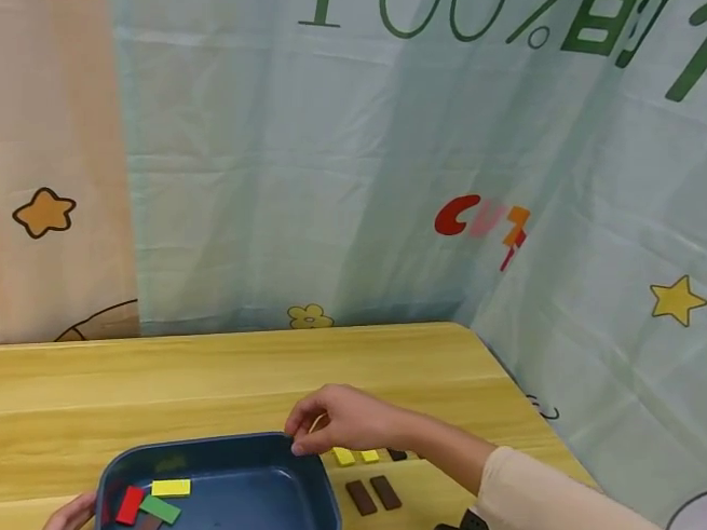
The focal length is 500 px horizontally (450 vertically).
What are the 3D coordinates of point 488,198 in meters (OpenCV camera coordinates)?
(0.216, -0.120, 0.893)

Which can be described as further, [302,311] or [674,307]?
[302,311]

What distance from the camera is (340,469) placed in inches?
24.61

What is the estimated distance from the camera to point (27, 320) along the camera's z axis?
0.703 meters

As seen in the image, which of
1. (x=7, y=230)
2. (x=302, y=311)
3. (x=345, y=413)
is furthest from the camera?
(x=302, y=311)

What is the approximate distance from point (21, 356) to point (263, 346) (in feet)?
1.234

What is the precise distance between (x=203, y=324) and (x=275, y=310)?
0.132m

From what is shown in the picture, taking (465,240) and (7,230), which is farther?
(465,240)

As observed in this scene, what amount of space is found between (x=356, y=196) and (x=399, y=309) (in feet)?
1.006

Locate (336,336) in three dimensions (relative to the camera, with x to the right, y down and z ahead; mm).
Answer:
(-31, 136, 864)

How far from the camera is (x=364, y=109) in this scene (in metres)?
0.695

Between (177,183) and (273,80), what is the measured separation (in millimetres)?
196

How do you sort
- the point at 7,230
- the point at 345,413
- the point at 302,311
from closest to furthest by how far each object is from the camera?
the point at 345,413
the point at 7,230
the point at 302,311

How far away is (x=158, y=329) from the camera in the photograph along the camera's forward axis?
2.683 feet

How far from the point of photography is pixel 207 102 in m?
0.626

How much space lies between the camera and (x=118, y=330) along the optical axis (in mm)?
808

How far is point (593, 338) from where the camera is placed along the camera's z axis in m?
0.737

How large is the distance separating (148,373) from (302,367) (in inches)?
9.33

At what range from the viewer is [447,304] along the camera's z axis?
1.016 m

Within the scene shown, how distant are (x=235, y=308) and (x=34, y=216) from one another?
1.201ft

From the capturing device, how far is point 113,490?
1.652 feet

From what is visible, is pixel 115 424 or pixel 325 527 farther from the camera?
pixel 115 424

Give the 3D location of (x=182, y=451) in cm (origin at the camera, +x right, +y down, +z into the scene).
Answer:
(-20.2, 24.7, 56.0)
